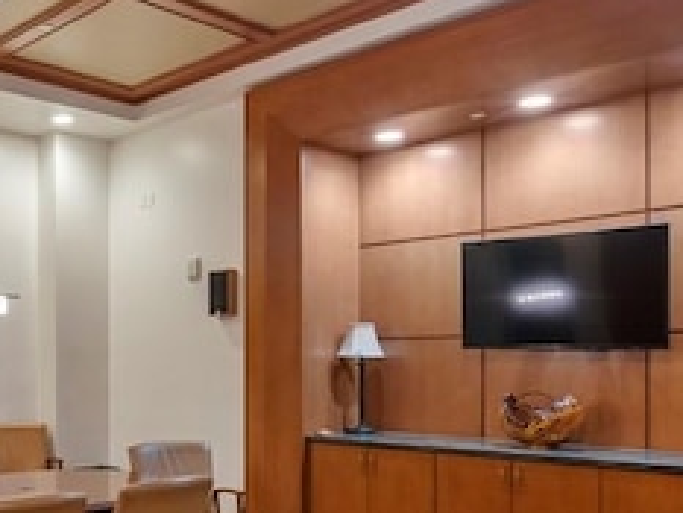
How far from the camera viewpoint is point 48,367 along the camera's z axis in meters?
6.44

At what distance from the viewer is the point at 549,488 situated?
4.75m

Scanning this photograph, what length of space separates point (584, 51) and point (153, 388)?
376 cm

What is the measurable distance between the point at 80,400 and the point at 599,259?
154 inches

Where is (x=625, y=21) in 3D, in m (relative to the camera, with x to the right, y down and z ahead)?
(1.27, -1.08, 4.67)

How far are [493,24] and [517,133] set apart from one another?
940mm

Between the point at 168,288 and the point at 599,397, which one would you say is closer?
the point at 599,397

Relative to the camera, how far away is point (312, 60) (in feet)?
18.8

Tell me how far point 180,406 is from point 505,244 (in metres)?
2.60

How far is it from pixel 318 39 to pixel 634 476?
314 centimetres

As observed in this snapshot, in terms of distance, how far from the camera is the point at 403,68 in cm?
537

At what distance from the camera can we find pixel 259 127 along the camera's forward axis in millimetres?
6011

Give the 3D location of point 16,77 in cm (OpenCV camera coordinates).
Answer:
(-232, -128, 582)

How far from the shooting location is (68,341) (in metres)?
6.56

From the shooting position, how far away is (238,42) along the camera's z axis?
5764mm

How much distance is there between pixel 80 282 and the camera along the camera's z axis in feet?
22.1

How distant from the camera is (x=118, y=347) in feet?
22.5

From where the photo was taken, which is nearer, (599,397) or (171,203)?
(599,397)

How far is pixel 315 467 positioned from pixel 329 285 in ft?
4.17

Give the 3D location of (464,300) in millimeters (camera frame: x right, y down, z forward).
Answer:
(723, 311, 5768)
